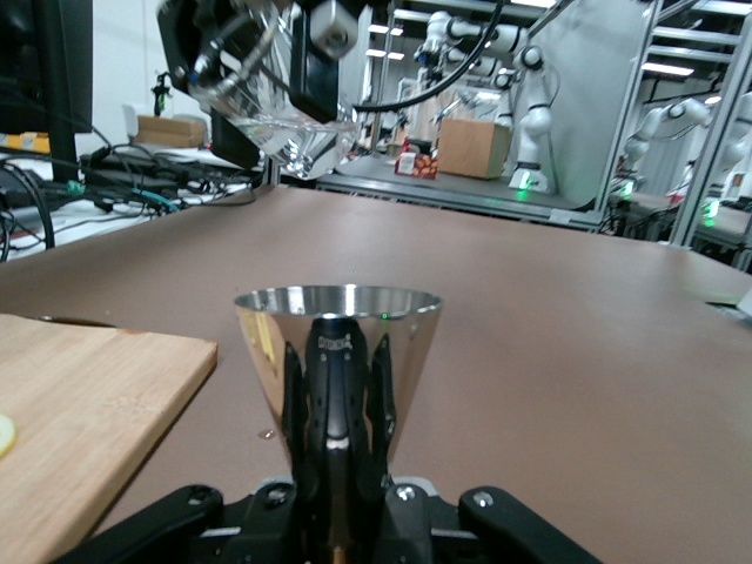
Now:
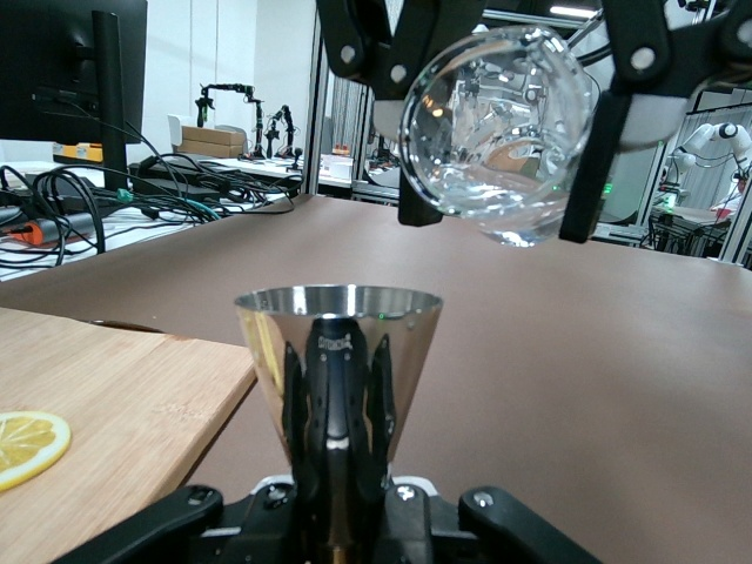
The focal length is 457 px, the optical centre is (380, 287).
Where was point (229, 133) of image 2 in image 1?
[188, 122]
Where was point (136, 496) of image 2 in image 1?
[85, 489]
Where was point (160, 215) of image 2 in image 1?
[114, 208]
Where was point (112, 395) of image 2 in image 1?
[60, 391]
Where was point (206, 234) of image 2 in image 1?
[162, 227]
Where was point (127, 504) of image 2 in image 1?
[75, 497]
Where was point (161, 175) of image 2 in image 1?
[115, 167]
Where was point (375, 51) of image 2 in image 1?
moved
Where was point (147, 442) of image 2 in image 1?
[97, 435]
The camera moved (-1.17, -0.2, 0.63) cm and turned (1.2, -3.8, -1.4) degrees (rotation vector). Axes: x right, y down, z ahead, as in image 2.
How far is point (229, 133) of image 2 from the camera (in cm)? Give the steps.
Match in image 1: (188, 122)
Lens distortion: small
Corrected for the turn = (188, 122) rotated by (-1.2, 3.8, 1.4) degrees = (228, 133)
Shift in x = 228 − 229 = -1 px, too small to triangulate
Depth by eye ≈ 237.6 cm
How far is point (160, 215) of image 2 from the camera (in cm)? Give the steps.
Match in image 1: (114, 208)
Lens distortion: small
Corrected for the turn = (114, 208) rotated by (-1.2, 3.8, 1.4) degrees = (156, 215)
Shift in x = 156 − 160 = -4 px, too small to triangulate
Depth by eye ≈ 82.5 cm
